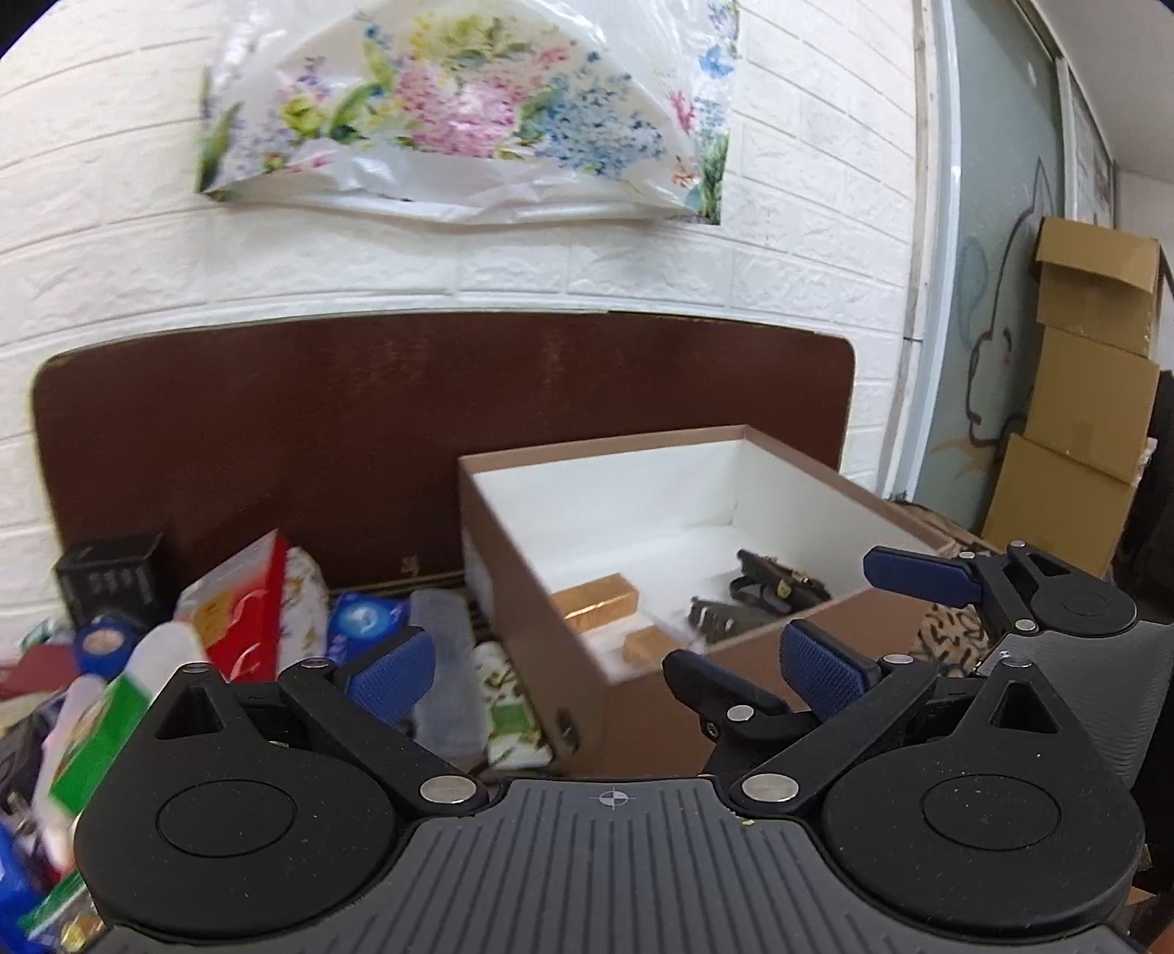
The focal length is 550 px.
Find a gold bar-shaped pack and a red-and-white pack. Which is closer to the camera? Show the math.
Gold bar-shaped pack: at (599, 610), depth ≈ 43.1 cm
Red-and-white pack: at (243, 610), depth ≈ 26.5 cm
Compare the depths: 26.5 < 43.1
Answer: red-and-white pack
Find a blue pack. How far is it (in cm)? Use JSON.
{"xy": [364, 621], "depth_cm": 37.4}
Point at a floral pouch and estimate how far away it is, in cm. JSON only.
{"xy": [514, 705], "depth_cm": 34.2}
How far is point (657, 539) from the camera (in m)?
0.565
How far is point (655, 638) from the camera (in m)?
0.397
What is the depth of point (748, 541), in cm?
57.6
